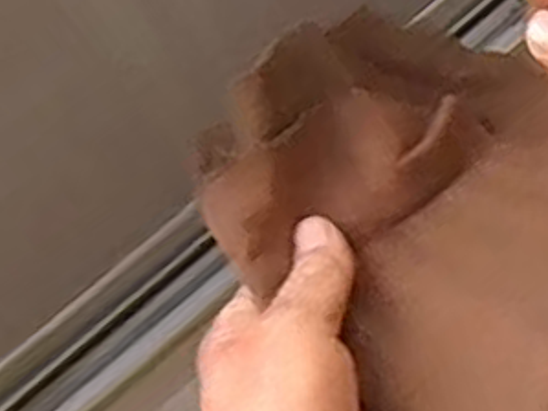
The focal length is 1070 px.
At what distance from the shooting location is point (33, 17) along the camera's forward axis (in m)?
0.44

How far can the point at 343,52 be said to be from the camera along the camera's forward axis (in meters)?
0.41

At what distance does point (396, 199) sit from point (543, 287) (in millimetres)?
66

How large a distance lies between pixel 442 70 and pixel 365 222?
81 millimetres

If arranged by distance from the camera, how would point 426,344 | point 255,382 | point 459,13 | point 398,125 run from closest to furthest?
point 255,382, point 426,344, point 398,125, point 459,13

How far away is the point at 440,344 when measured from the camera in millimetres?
368

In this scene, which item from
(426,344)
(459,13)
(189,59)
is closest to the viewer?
(426,344)

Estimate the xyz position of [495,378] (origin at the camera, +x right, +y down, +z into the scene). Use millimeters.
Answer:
(74, 57, 356)

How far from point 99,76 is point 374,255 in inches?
7.11

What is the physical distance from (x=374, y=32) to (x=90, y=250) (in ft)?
0.96

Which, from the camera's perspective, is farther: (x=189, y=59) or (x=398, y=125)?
(x=189, y=59)

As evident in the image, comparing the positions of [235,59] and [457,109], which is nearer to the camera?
[457,109]

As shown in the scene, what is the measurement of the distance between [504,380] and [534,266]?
0.155 ft

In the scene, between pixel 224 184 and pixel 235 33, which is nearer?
pixel 224 184

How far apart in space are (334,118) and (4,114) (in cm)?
16.6

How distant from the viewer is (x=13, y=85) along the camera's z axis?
0.47 meters

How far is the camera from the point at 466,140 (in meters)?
0.43

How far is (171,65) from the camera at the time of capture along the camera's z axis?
535 millimetres

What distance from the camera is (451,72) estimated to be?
1.446 ft

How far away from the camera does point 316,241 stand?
0.39 metres

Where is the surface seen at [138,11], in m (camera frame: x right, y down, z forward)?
(-0.060, -0.086, 0.478)

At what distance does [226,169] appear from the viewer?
385mm

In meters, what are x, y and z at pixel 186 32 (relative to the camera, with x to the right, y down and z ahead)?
(-0.043, -0.085, 0.524)
